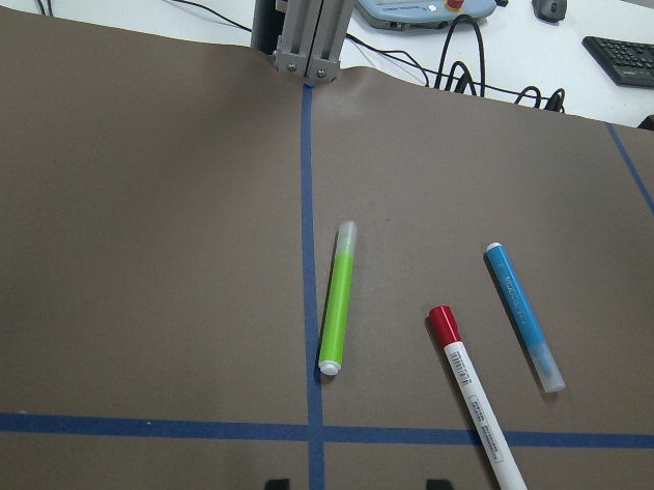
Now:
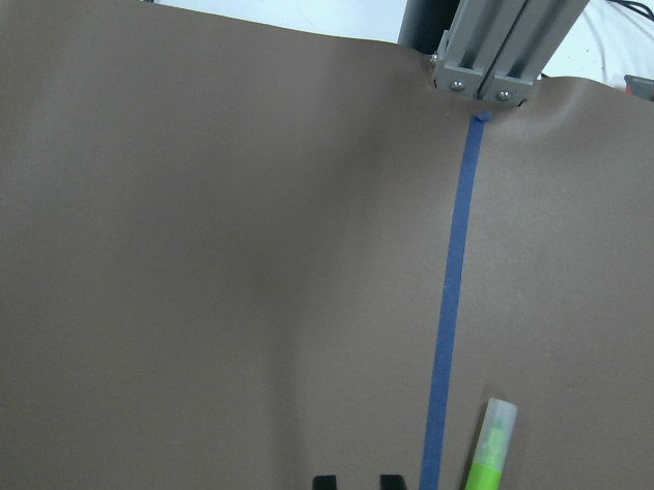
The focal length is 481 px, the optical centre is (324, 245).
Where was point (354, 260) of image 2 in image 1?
[239, 160]
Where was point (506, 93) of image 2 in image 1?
[322, 71]
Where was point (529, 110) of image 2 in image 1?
[338, 83]
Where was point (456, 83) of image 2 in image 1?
[290, 65]
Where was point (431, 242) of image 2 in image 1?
[289, 151]
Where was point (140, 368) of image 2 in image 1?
[87, 226]
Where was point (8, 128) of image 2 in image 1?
out of view
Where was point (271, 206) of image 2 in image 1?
[174, 132]
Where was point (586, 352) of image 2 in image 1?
[394, 203]
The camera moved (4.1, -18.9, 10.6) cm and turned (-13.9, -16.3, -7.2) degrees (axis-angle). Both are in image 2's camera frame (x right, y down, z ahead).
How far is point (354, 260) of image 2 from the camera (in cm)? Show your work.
In image 1: (239, 160)
Lens distortion: small
With the camera's turn undone = (239, 160) rotated by (13.9, 16.3, 7.2) degrees = (396, 30)
Parallax in y = 30 - 260 = -230 px
Pixels from centre = 30 - 245 = -215 px
Depth = (focal length * move down - pixels from centre * move ahead) / parallax = (481 * (-18.9) - (-215) * 10.6) / (-230) = (-9090.9 - (-2279)) / (-230) = -6811.9 / (-230) = 29.6 cm
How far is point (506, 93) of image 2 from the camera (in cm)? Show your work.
In image 1: (322, 71)
Lens distortion: small
With the camera's turn undone = (322, 71) rotated by (13.9, 16.3, 7.2) degrees = (507, -80)
Parallax in y = -80 - 93 = -173 px
Pixels from centre = -80 - 245 = -325 px
Depth = (focal length * move down - pixels from centre * move ahead) / parallax = (481 * (-18.9) - (-325) * 10.6) / (-173) = (-9090.9 - (-3445)) / (-173) = -5645.9 / (-173) = 32.6 cm
